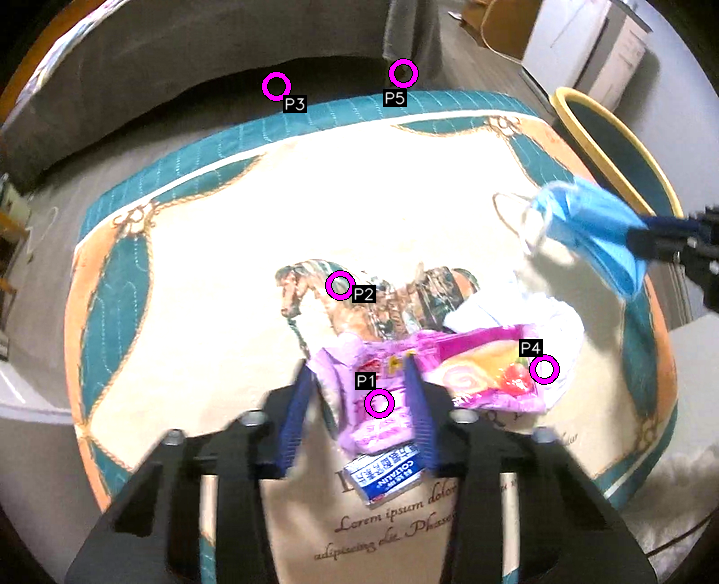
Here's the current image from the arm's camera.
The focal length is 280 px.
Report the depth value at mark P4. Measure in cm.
11.8 cm

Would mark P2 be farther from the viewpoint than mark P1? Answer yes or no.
Yes

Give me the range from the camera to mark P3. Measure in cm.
58.6 cm

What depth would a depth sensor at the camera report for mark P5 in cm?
42.8 cm

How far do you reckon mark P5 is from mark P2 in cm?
54.0 cm

